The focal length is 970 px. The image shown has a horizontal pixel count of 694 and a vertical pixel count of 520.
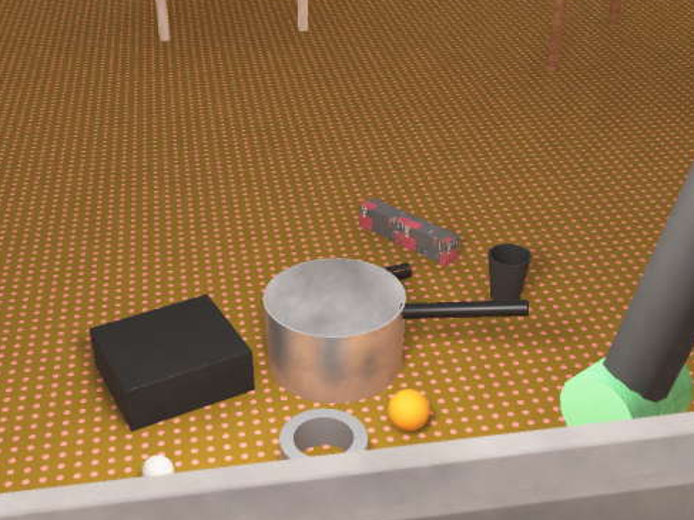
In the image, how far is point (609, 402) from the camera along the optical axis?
0.992 m

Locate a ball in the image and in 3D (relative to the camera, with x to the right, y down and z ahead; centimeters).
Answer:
[408, 409], at (7.9, 19.4, 125.2)

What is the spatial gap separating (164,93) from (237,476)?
2.044m

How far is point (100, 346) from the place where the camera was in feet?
4.354

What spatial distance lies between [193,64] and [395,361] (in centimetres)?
136.0

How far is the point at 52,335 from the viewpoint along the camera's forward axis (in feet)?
4.819

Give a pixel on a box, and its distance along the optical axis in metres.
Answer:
(171, 361), 1.300 metres

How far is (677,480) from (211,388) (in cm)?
99.0

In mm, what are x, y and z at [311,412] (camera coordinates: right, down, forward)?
(-46, 197, 1243)

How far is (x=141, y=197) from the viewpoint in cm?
185.3

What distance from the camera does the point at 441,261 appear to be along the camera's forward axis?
163.8 cm

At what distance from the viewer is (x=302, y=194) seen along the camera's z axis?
185.9 centimetres

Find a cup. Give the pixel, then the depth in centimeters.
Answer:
(508, 271), 149.4 centimeters

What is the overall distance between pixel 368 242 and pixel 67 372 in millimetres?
576

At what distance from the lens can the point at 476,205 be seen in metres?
1.816

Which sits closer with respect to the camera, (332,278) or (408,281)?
(332,278)

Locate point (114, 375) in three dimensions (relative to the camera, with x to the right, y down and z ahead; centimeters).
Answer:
(-31.0, 15.4, 127.8)

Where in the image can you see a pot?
(344,311)

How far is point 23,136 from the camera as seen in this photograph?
2.100m
